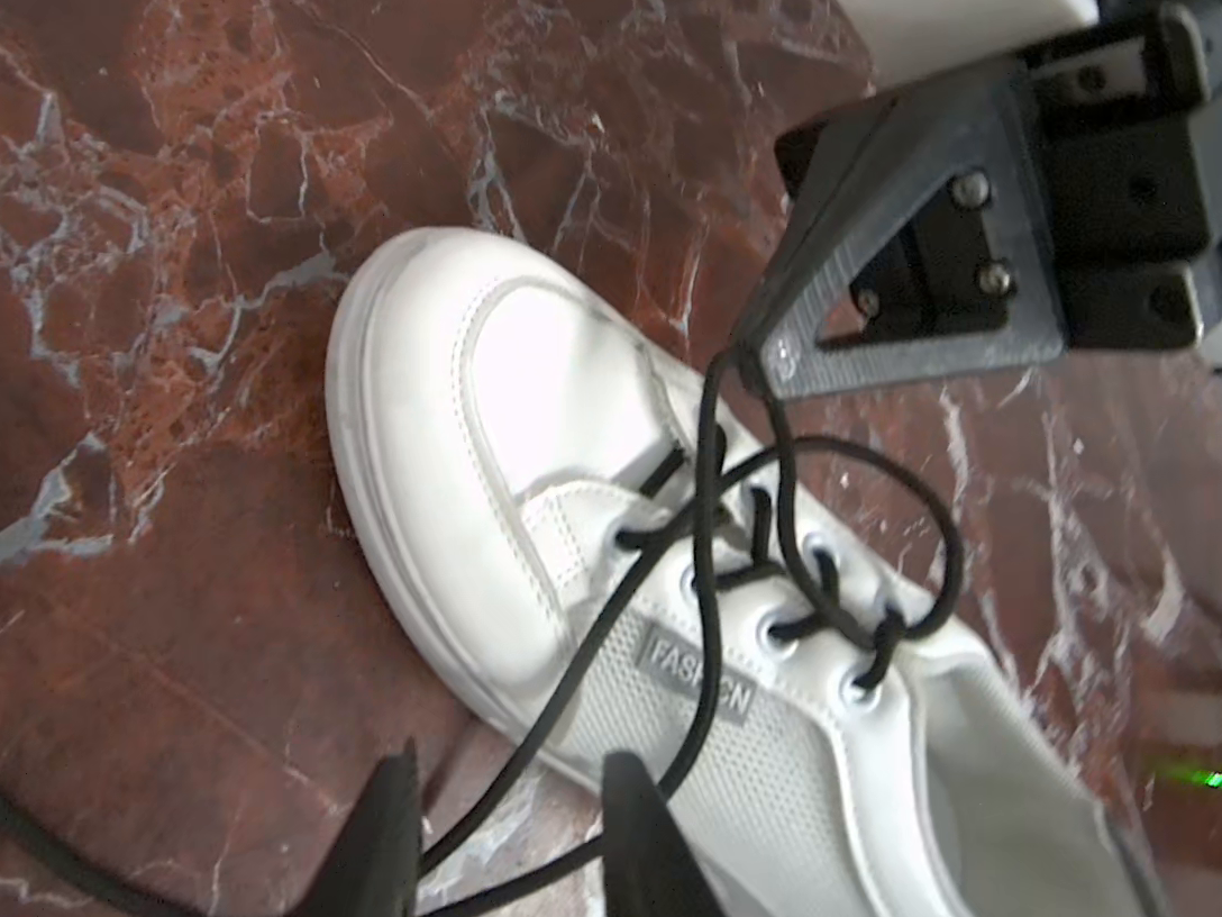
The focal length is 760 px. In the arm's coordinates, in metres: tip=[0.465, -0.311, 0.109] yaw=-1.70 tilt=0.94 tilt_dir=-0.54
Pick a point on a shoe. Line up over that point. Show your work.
Shoe: pixel (917, 864)
Where the gripper would land: (303, 747)
Gap right in the image ≈ 0.117 m
Gap up in the image ≈ -0.022 m
Image right, in the arm's axes = (cos(yaw), sin(yaw)) = (cos(-1.70), sin(-1.70)) = (-0.129, -0.992)
Image up, in the arm's axes = (-sin(yaw), cos(yaw)) = (0.992, -0.129)
Move = gap right × image right + gap up × image up = 0.117 × (-0.129, -0.992) + (-0.022) × (0.992, -0.129) = (-0.037, -0.113) m
New position = tip + move = (0.465, -0.311) + (-0.037, -0.113) = (0.428, -0.424) m
Length of the move = √((-0.037)² + (-0.113)²) = 0.119 m
Lined up before the move (within 0.02 m)? 0.119 ≥ 0.02, so no
